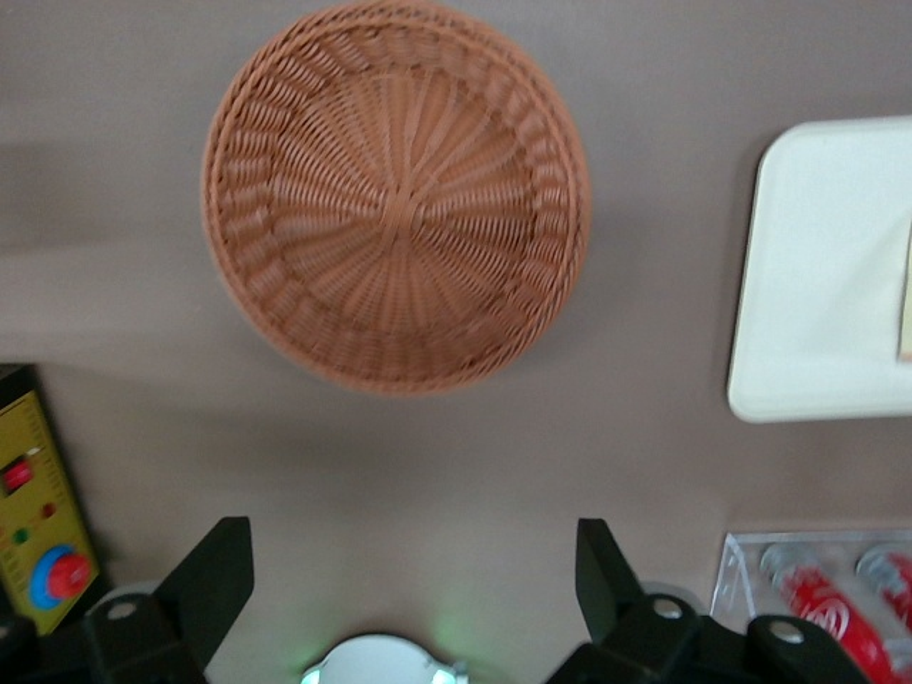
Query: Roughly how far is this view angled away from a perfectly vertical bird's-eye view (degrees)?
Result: roughly 22 degrees
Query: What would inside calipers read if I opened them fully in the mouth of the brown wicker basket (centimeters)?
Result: roughly 27.3 cm
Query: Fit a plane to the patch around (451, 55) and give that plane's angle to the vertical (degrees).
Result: roughly 25 degrees
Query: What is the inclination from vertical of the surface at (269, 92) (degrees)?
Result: roughly 30 degrees
